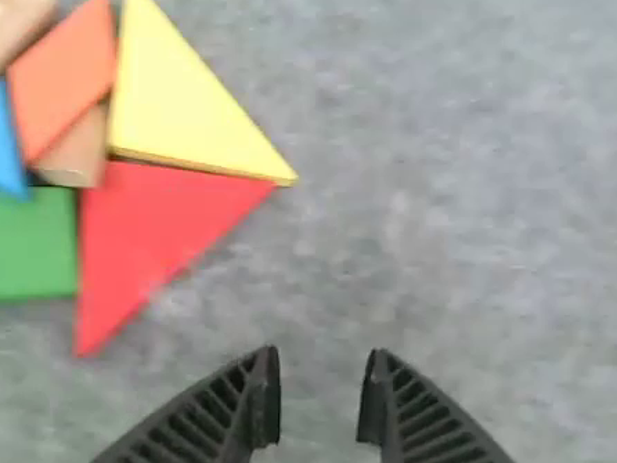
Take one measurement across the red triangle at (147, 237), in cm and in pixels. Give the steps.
Real size ≈ 4.0 cm
Edge pixels: (101, 186), (179, 272)
Apparent size = sqrt((179 - 101)^2 + (272 - 186)^2) = 116 px
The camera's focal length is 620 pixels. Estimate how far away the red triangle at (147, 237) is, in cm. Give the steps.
Distance = focal length * real size / apparent size = 620 * 4.0 / 116 = 21.4 cm
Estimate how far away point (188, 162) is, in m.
0.225
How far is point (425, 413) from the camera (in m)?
0.110
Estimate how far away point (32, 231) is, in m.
0.196
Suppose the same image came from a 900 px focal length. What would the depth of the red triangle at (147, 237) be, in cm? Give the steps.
Distance = focal length * real size / apparent size = 900 * 4.0 / 116 = 31.0 cm
